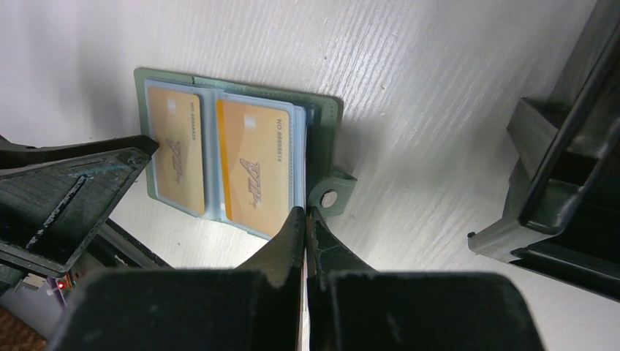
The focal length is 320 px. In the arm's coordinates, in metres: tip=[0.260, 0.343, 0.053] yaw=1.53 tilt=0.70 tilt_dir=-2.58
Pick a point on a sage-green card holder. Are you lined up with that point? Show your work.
Sage-green card holder: at (330, 184)
Where the gripper would land if lowered vertically: (330, 189)
Offset right in the picture: about -0.001 m
Offset up in the picture: about 0.002 m
Picture right, in the arm's axes = (cos(yaw), sin(yaw)) = (cos(1.53), sin(1.53)) = (0.041, 0.999)
Picture up, in the arm's axes = (-sin(yaw), cos(yaw)) = (-0.999, 0.041)
Move = offset right * picture right + offset up * picture up = -0.001 * (0.041, 0.999) + 0.002 * (-0.999, 0.041) = (-0.002, -0.001) m
New position = tip + move = (0.260, 0.343) + (-0.002, -0.001) = (0.258, 0.342) m
Length of the move = sqrt((-0.002)^2 + (-0.001)^2) = 0.002 m
Lined up (within 0.02 m)? 0.002 < 0.02, so yes
